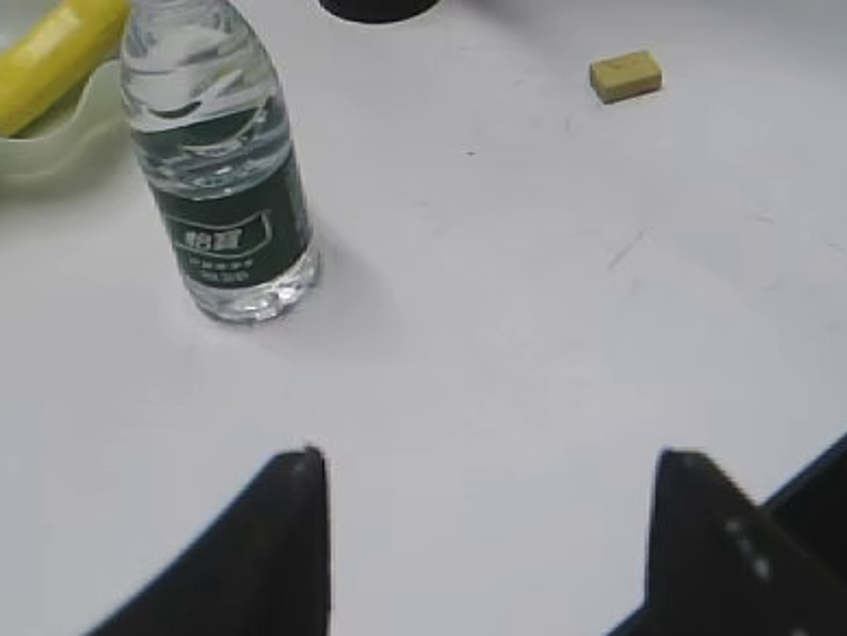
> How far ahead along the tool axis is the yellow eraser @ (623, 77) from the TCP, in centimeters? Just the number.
42.8
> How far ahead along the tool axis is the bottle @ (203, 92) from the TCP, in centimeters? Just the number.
26.0
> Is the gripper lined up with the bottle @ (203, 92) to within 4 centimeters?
no
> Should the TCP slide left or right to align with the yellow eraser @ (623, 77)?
right
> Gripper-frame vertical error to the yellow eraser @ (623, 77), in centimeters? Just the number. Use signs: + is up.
-4.5
